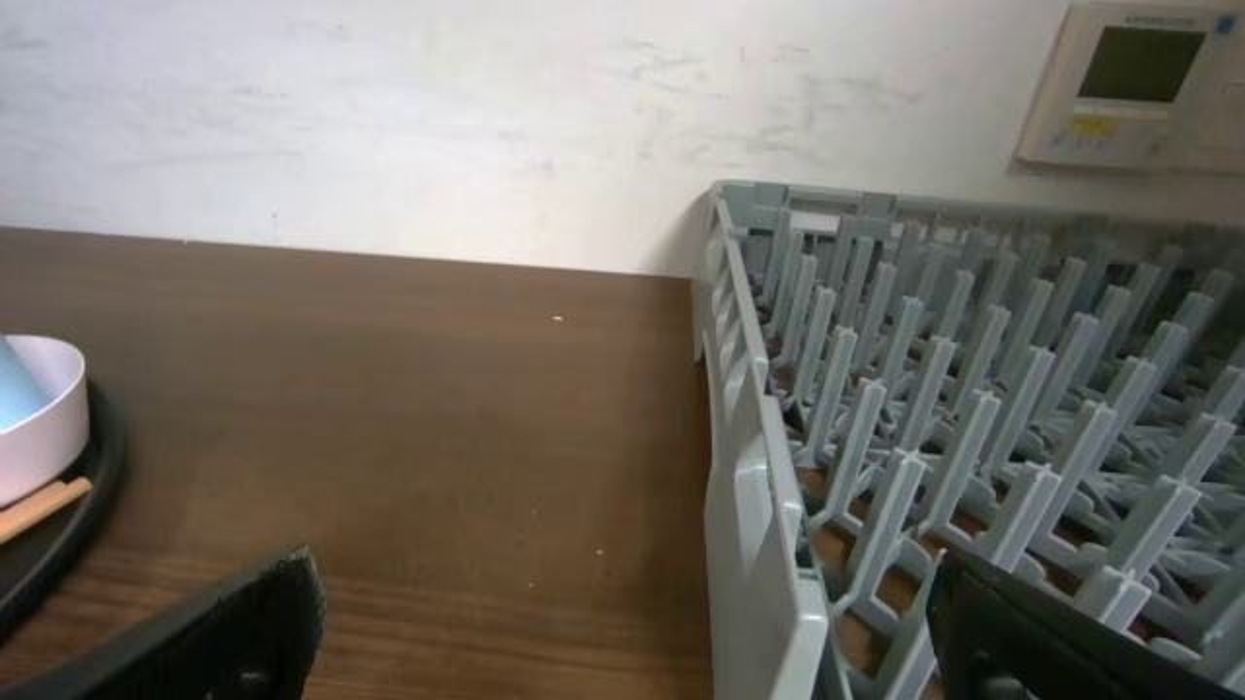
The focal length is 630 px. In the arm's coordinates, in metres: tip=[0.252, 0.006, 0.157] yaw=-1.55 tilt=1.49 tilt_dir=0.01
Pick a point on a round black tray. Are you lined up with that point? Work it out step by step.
Round black tray: pixel (41, 553)
Going straight down, the gripper lands: below the image
Error right in the image ~ -0.258 m
Error up in the image ~ 0.140 m
Image right, in the arm's axes = (cos(yaw), sin(yaw)) = (cos(-1.55), sin(-1.55)) = (0.021, -1.000)
Image up, in the arm's axes = (-sin(yaw), cos(yaw)) = (1.000, 0.021)
Move = error right * image right + error up * image up = -0.258 * (0.021, -1.000) + 0.140 * (1.000, 0.021) = (0.135, 0.261) m
Goal = tip + move = (0.252, 0.006) + (0.135, 0.261) = (0.387, 0.267) m
Distance to move = sqrt(0.135**2 + 0.261**2) = 0.294 m
Lined up (within 0.02 m)? 0.294 >= 0.02, so no
